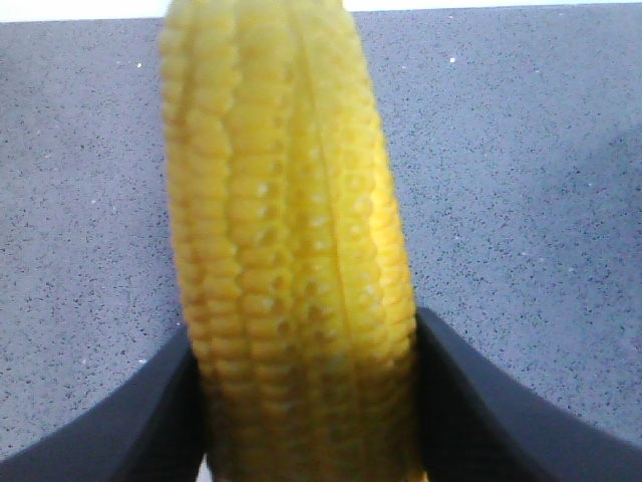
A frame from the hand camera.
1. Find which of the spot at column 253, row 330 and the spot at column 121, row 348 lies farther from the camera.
the spot at column 121, row 348
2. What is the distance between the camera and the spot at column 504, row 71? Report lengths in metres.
about 0.469m
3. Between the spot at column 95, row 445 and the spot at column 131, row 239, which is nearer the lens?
the spot at column 95, row 445
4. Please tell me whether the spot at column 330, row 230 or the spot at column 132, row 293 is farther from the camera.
the spot at column 132, row 293
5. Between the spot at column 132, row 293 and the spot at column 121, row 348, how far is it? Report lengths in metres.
about 0.040m
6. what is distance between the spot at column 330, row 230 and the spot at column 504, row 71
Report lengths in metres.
about 0.443m
